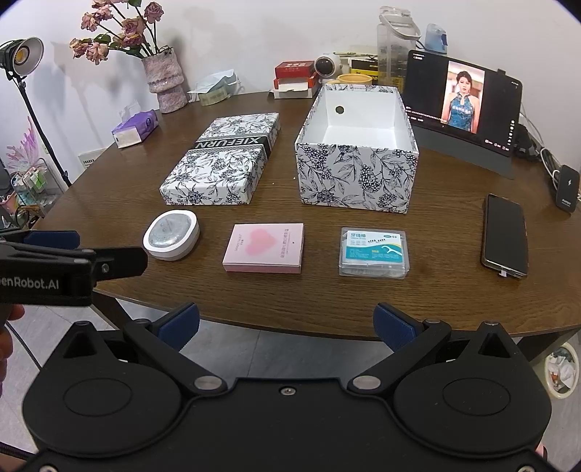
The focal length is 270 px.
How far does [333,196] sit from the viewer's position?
1.207ft

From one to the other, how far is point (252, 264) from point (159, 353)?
248 mm

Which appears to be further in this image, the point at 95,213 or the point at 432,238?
the point at 95,213

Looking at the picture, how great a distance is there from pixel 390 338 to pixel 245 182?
13.08 inches

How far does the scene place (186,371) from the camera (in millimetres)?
58

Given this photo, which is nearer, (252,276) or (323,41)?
(252,276)

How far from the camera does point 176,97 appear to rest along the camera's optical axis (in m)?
0.812

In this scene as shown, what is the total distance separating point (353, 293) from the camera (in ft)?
0.949

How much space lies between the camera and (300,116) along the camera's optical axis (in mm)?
622

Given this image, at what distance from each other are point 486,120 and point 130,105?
3.204 feet

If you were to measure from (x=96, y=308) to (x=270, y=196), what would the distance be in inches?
25.22

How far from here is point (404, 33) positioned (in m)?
0.455

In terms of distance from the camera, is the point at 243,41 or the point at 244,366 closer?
the point at 243,41

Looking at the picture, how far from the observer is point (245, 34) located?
0.685 meters

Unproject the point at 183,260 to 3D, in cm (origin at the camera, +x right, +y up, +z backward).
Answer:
(-14.1, -3.1, -35.3)

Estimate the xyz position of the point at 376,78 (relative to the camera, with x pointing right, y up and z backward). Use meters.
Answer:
(0.258, 0.455, -0.646)

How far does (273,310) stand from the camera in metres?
0.288
